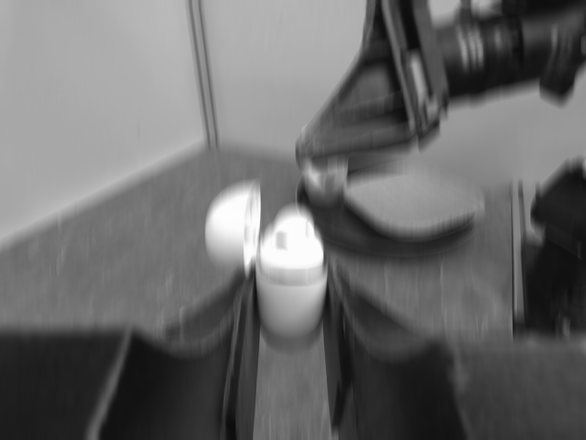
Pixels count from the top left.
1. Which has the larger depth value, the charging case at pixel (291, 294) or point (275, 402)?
Point (275, 402)
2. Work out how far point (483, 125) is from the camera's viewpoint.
679 millimeters
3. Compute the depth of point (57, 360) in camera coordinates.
32 millimeters
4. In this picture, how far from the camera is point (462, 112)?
686 millimeters
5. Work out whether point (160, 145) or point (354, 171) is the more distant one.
Point (160, 145)
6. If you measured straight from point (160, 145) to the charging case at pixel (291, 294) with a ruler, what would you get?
819 millimeters
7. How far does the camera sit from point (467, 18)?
237 millimeters
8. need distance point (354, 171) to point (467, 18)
488 millimeters
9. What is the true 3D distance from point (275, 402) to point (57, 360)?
336 millimeters
